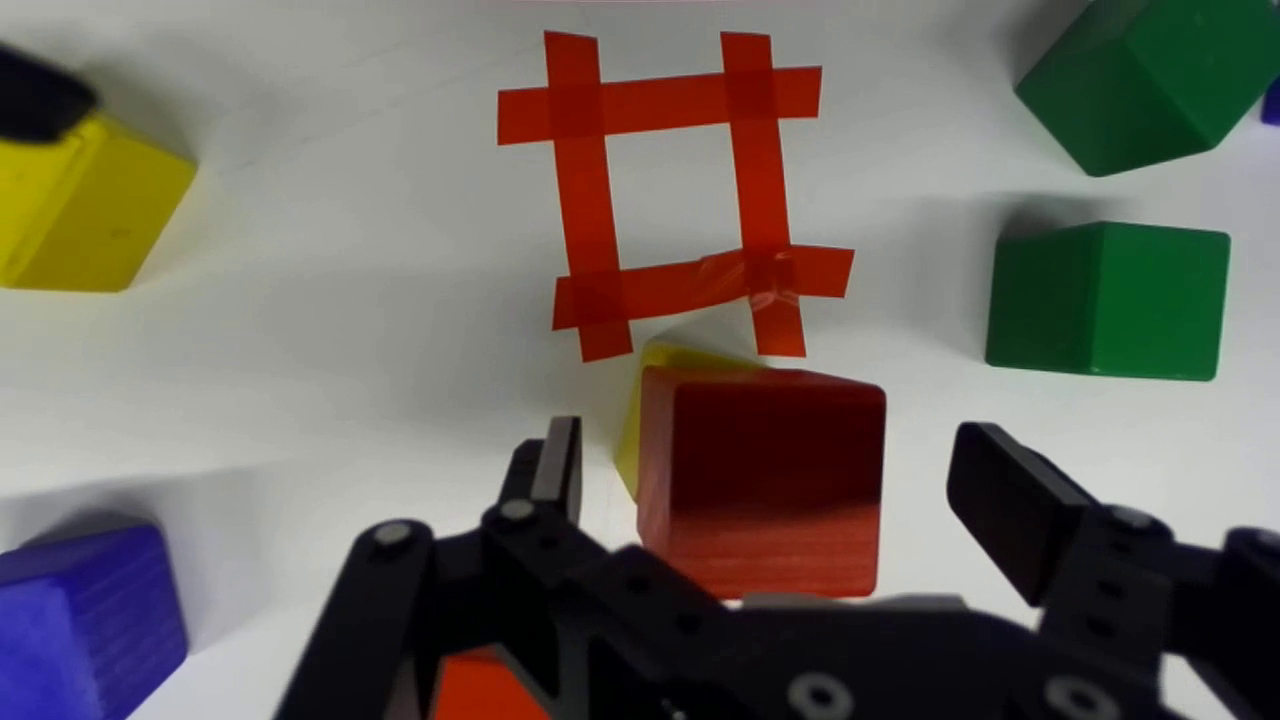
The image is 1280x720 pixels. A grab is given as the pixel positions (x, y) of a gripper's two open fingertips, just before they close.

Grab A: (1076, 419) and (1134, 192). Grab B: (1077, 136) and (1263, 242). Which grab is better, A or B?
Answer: A

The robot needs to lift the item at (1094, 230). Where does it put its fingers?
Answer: [[1047, 395], [1124, 213]]

